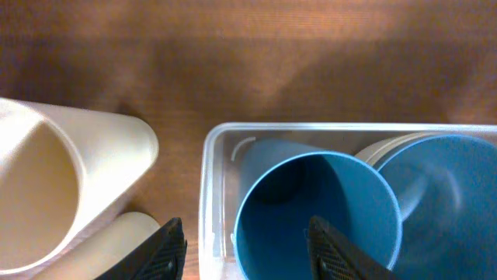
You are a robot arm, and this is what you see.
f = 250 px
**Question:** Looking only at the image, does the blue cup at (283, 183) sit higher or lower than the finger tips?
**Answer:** higher

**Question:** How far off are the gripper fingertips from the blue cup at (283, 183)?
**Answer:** 7.6 inches

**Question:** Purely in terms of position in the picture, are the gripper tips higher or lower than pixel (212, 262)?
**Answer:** higher

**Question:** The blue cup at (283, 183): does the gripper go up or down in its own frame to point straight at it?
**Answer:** down

